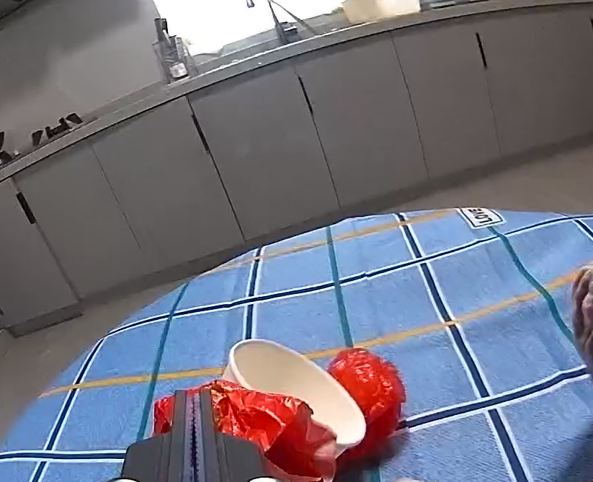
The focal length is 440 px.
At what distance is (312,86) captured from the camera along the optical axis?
1.66 m

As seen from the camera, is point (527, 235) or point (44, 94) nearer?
point (527, 235)

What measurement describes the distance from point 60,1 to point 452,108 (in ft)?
6.33

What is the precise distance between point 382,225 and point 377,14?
155.8 cm

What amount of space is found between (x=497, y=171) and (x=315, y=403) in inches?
79.88

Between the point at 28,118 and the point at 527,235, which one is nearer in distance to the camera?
the point at 527,235

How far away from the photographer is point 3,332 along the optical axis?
5.937 feet

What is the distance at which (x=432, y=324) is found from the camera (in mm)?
308

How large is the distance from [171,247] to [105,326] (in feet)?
1.44

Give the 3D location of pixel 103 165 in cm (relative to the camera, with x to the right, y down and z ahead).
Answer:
(-75.1, -31.7, 163.6)

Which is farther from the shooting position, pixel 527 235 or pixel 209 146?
pixel 209 146

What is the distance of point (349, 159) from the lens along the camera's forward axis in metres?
1.81

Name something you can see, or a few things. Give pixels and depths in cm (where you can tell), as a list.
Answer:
- white paper cup [297,390]
- crumpled red plastic bag [272,430]: 11.7 cm

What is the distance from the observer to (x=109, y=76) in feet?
6.57

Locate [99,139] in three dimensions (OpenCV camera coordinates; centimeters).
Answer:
(-75.1, -41.7, 159.2)

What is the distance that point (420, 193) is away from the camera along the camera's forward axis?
6.301ft

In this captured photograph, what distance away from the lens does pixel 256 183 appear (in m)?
1.78

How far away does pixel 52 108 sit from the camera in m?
1.99
